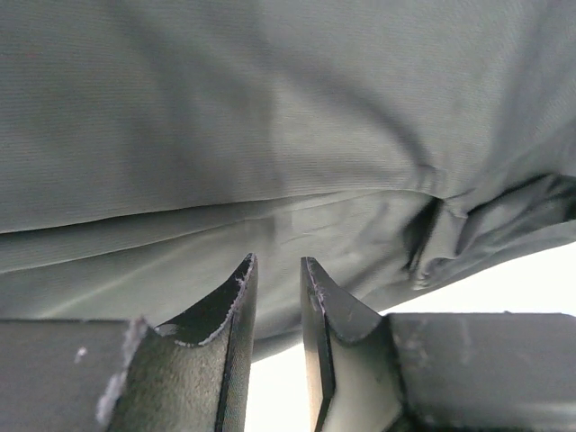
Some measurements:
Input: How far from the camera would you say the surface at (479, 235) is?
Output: 0.232 meters
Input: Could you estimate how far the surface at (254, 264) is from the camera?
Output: 0.134 meters
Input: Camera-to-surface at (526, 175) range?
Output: 0.210 meters
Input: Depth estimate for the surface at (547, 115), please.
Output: 0.178 meters
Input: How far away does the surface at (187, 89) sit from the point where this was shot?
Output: 0.111 meters
